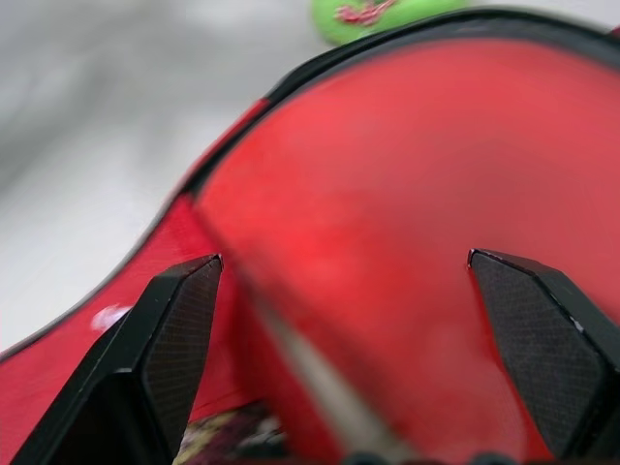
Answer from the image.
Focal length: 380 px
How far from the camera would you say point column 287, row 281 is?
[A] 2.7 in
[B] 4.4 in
B
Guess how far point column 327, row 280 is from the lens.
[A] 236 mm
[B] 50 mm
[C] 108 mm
C
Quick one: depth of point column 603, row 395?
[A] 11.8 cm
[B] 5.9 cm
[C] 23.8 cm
B
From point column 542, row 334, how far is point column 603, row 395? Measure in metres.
0.015 m.
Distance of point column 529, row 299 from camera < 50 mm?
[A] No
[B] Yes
A
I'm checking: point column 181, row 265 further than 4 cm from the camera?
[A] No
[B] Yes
B
